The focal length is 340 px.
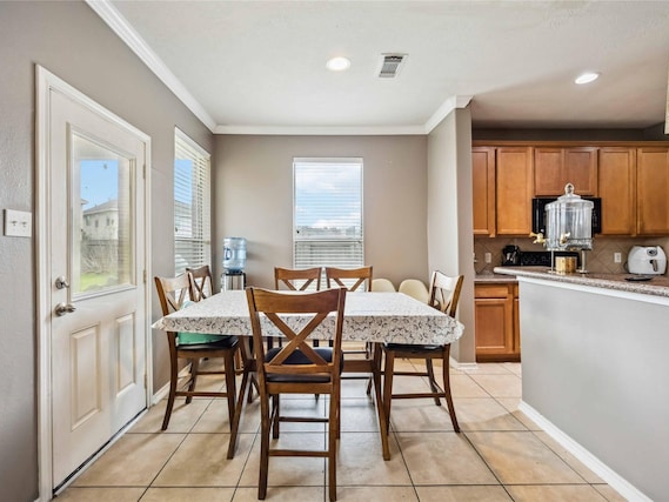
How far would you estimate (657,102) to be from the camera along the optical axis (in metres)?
3.58

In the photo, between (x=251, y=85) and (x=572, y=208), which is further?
(x=251, y=85)

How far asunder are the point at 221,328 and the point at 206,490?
0.80m

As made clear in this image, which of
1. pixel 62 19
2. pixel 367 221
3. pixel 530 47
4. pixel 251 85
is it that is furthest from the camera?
pixel 367 221

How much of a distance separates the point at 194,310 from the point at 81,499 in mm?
1014

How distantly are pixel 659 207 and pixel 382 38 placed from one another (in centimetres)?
388

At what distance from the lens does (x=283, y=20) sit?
7.15 ft

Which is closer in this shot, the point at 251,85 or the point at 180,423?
the point at 180,423

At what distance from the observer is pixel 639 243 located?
4296 mm

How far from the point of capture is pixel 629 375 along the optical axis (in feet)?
5.50

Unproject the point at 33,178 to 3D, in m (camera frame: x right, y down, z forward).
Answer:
(-1.39, -0.34, 1.52)

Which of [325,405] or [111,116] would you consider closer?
[111,116]

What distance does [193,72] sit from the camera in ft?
9.24

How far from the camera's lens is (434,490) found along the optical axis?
1.71 meters

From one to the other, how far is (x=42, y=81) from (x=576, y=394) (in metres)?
3.27

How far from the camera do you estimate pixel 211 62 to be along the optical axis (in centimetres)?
267

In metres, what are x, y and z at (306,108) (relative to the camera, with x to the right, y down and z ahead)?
(-0.31, -1.52, 3.61)

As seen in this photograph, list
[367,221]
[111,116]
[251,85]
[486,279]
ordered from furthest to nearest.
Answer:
[367,221]
[486,279]
[251,85]
[111,116]

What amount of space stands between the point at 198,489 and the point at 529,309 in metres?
2.36

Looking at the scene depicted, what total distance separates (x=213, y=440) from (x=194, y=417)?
14.7 inches

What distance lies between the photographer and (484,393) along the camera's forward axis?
2897 mm

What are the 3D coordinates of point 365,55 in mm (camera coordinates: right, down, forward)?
(233, -1507, 2614)

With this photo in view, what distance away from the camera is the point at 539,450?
6.77 ft
